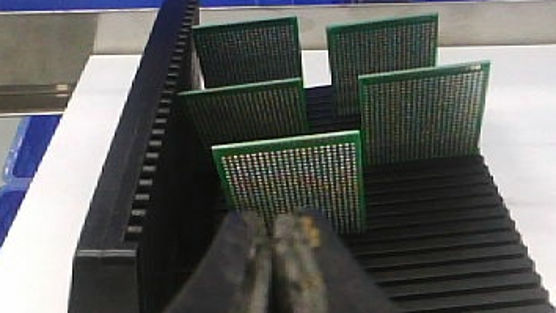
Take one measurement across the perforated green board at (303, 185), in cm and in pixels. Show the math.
Physical span ≈ 5.7 cm
Edge pixels: (227, 192), (361, 180)
Apparent span = √((361 − 227)² + (192 − 180)²) = 135 px
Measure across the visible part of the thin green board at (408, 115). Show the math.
Physical span ≈ 5.9 cm
Edge pixels: (361, 121), (484, 107)
Apparent span = √((484 − 361)² + (121 − 107)²) = 124 px
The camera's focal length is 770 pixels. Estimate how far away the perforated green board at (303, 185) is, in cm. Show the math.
Distance = focal length × physical span ÷ apparent span = 770 × 5.7 ÷ 135 = 32.5 cm
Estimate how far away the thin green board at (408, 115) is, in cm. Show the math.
Distance = focal length × physical span ÷ apparent span = 770 × 5.9 ÷ 124 = 36.6 cm
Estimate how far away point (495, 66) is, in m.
0.569
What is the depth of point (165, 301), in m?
0.283
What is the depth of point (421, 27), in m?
0.401
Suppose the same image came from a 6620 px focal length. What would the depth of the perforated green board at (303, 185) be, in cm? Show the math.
Distance = focal length × physical span ÷ apparent span = 6620 × 5.7 ÷ 135 = 279.5 cm
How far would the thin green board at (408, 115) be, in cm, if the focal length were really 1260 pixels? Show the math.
Distance = focal length × physical span ÷ apparent span = 1260 × 5.9 ÷ 124 = 60.0 cm
